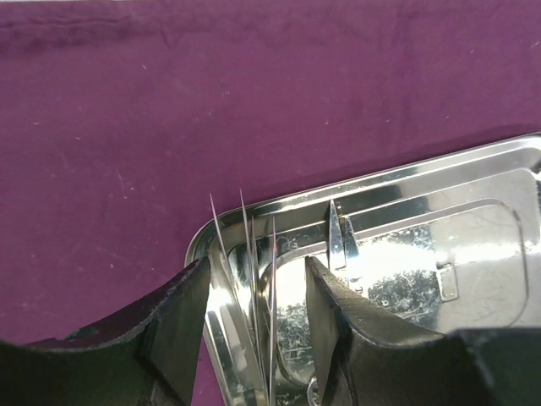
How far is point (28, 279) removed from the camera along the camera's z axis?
182 mm

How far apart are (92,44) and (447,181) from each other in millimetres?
211

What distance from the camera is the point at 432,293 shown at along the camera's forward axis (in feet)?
0.67

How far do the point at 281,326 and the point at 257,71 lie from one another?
14.7cm

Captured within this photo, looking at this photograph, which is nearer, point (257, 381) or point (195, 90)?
point (195, 90)

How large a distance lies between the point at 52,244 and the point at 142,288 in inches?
2.12

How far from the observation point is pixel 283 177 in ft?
0.62

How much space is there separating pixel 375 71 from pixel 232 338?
0.17 meters

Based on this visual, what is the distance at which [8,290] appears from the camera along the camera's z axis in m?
0.18

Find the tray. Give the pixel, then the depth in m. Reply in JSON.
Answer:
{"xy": [473, 245], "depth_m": 0.204}

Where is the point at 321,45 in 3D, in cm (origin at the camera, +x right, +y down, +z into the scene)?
(2.5, -8.8, 18.0)

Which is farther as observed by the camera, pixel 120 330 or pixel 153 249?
pixel 153 249

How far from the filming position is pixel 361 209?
0.632ft

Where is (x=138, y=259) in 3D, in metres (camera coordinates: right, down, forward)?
(-0.078, 0.030, 0.186)

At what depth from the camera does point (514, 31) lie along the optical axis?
0.19 metres

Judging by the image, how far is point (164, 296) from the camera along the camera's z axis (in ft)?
0.32

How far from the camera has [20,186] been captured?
175mm

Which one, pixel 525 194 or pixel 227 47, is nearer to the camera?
pixel 227 47
